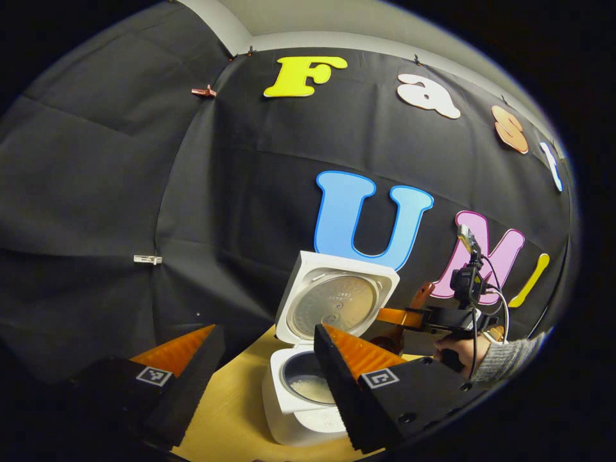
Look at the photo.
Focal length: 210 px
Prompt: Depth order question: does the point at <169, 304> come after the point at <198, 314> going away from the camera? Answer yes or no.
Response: No

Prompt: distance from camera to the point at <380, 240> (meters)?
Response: 0.560

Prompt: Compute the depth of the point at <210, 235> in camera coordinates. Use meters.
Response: 0.651

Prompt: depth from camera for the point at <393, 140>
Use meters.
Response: 0.520

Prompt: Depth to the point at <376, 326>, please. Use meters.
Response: 0.591

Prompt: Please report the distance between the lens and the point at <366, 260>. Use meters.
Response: 0.570

